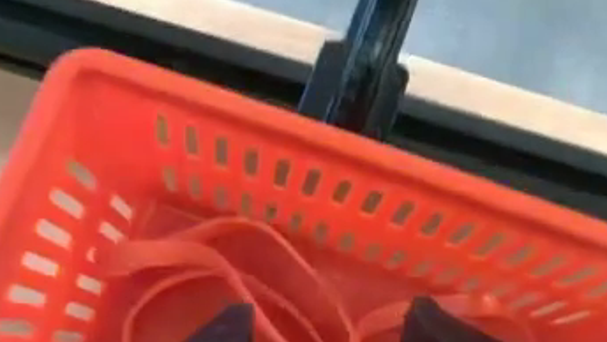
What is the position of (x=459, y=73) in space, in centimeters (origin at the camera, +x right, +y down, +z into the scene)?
(4.7, -2.9, 18.0)

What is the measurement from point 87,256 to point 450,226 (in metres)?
0.085

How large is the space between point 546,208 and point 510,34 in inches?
46.42

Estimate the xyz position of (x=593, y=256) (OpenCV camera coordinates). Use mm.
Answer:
(59, 17, 117)

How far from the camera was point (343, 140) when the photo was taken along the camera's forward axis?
11.3 cm

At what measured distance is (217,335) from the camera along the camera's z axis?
0.083 meters

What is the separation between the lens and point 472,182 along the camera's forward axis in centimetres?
11.4

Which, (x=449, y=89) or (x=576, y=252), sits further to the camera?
(x=449, y=89)

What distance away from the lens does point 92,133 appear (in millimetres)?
122

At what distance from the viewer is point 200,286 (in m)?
0.152

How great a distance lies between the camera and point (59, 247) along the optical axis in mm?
122

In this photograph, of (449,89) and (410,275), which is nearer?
(410,275)

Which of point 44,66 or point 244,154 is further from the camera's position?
point 44,66

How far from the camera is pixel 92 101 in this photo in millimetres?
116

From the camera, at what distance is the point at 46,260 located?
4.67 inches

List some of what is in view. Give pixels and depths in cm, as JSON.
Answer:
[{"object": "orange basket", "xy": [147, 118], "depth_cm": 12.0}]

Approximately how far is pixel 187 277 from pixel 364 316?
4.8 centimetres
